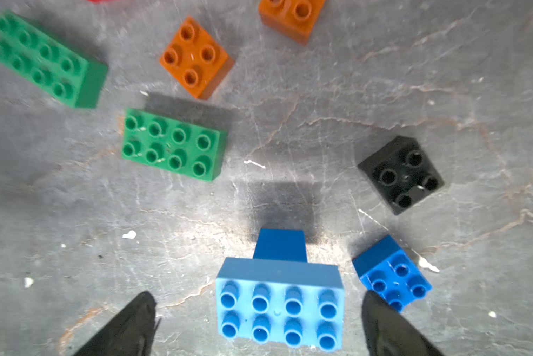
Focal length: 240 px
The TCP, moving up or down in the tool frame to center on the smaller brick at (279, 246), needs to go 1 inch down.
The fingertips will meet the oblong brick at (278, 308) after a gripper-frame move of 0 inches to the right, 1 inch down and 1 inch forward.
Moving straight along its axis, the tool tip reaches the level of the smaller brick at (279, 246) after 2 inches.
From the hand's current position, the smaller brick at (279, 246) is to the right.
